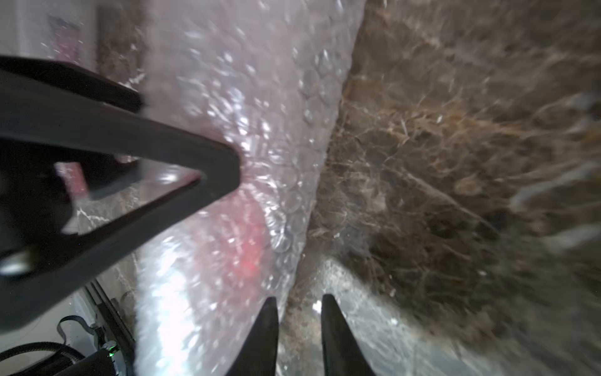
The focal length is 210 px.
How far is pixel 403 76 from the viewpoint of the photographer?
0.307 feet

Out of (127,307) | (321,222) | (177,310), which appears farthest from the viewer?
(127,307)

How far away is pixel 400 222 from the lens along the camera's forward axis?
0.099 m

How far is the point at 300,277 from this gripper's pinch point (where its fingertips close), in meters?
0.037

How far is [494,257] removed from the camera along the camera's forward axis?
82 mm

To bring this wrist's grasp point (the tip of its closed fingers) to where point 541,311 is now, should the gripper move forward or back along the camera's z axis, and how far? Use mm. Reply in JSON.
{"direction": "back", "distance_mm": 19}

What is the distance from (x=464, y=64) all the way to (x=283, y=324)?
0.163 metres

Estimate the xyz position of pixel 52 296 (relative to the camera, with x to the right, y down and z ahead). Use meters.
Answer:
(-0.071, 0.029, 0.060)

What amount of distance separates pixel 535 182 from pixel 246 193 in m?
0.110

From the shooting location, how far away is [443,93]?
0.284 feet

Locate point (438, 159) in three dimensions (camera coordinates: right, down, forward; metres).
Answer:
(0.059, -0.011, 0.089)

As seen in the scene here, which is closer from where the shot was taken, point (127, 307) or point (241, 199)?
point (241, 199)

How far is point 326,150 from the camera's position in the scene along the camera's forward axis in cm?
11.6

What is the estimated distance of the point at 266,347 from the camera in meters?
0.067

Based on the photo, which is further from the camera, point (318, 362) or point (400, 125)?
point (318, 362)

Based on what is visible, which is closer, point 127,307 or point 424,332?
point 424,332

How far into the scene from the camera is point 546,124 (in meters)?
0.072

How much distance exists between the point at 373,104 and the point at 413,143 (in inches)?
1.00

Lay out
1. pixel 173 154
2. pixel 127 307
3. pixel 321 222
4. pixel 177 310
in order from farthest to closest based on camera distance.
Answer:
pixel 127 307 → pixel 321 222 → pixel 177 310 → pixel 173 154

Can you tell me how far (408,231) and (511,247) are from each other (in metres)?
0.035

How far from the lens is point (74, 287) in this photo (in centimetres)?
6.4

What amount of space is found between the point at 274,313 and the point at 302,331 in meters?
0.066

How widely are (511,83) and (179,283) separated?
151 mm

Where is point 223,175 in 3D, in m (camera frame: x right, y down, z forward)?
(-0.031, -0.004, 0.085)

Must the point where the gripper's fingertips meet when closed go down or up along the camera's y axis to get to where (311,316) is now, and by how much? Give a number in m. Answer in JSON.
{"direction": "down", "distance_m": 0.024}

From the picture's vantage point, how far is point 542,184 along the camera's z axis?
74 millimetres

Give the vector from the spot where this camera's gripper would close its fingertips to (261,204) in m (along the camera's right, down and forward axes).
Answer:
(-0.019, -0.043, 0.005)
